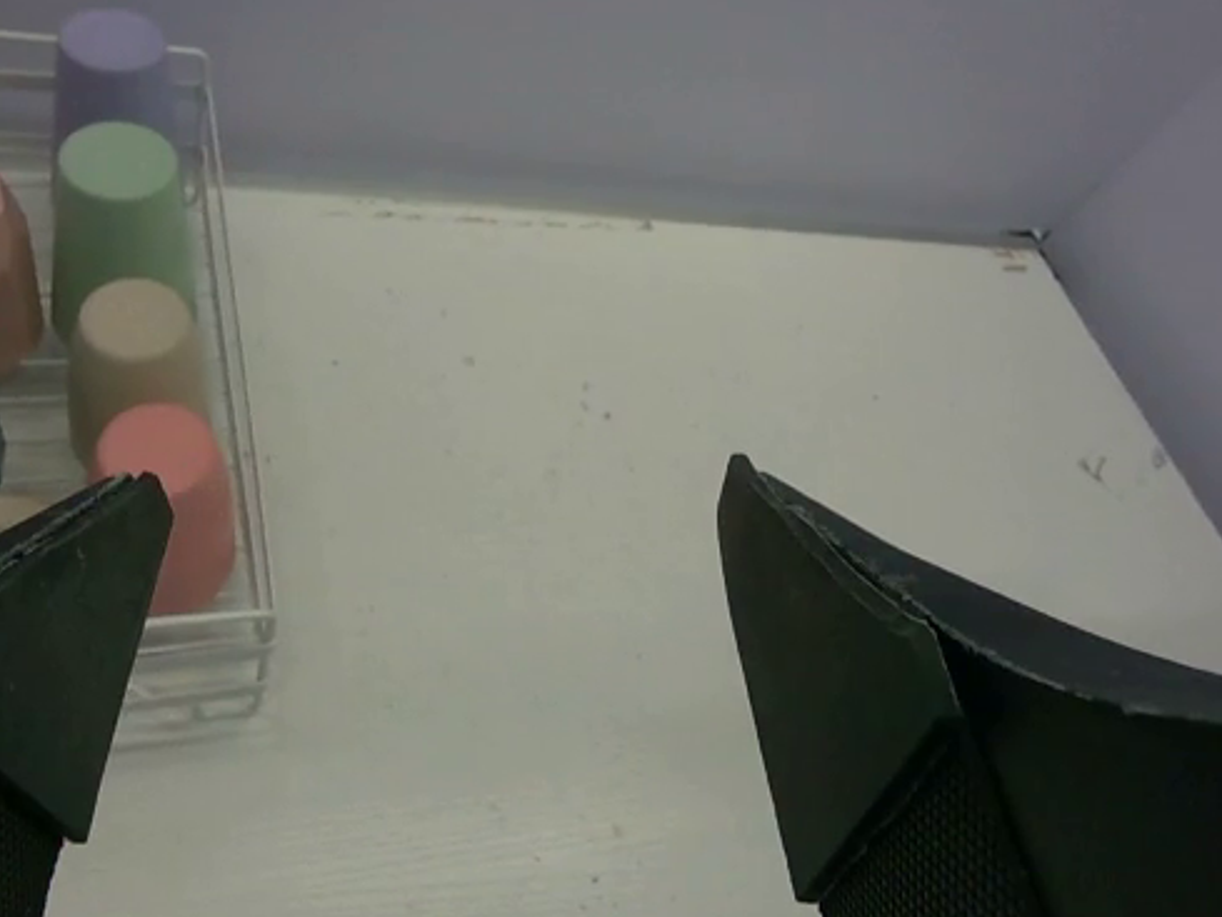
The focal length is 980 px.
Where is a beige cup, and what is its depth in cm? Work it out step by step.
Position in the image: (136, 341)
Opposite edges: (68, 372), (203, 372)
Size in the image = 203 - 68 = 135 px
True size ≈ 6.5 cm
Depth = focal length * true size / size in the image = 980 * 6.5 / 135 = 47.2 cm
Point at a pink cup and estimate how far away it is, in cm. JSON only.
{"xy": [158, 436], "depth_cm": 44.2}
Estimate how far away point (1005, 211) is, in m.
0.993
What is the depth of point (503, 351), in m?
0.724
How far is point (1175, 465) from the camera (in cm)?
85.2
